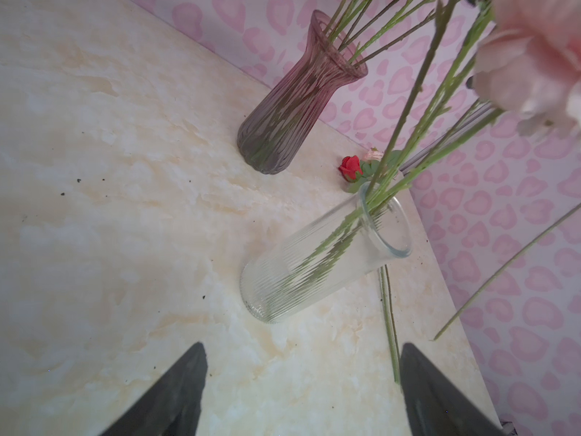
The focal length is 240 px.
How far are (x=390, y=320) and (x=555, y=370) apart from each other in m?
0.44

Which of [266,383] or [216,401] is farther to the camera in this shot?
[266,383]

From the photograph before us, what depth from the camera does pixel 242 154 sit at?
1.374 feet

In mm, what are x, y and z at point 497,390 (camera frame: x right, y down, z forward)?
(527, 409, 596)

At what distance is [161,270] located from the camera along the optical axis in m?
0.27

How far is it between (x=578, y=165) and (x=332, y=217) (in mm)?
750

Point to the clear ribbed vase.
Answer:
[323, 264]

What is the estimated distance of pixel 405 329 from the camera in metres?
0.48

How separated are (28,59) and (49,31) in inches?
2.37

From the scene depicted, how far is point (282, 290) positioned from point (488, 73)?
0.764ft

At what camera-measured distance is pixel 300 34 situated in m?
0.53

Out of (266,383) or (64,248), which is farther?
(266,383)

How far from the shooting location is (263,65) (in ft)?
1.89

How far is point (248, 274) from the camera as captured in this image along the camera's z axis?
0.31 metres

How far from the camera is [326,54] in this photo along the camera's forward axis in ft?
0.95

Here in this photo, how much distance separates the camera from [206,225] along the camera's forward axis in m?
0.33

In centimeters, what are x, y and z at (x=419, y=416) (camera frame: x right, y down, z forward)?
(4.3, 6.1, 7.8)
